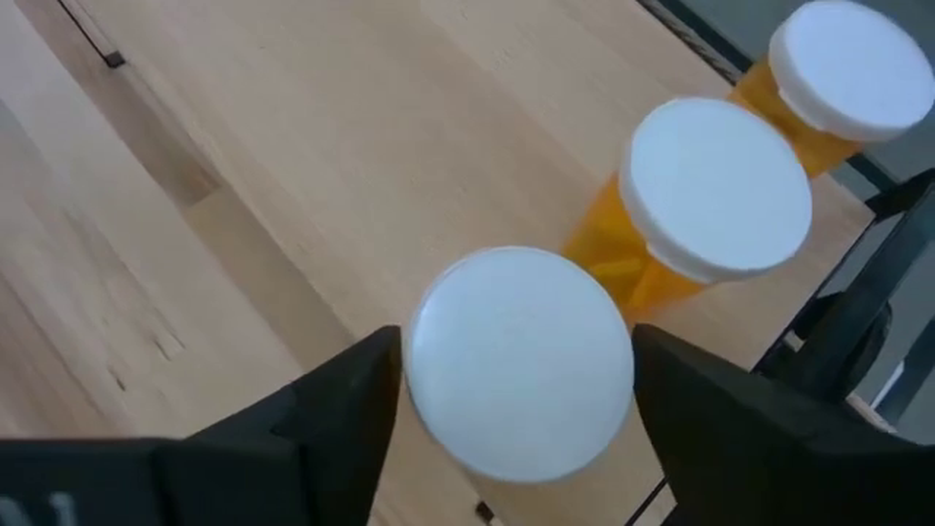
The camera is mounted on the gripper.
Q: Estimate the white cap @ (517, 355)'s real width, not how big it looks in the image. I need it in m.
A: Around 0.045 meters, I'd say.
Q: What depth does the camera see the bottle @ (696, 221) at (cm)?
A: Maybe 10.4 centimeters.
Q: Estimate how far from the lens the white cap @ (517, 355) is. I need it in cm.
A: 9.3 centimeters from the camera.
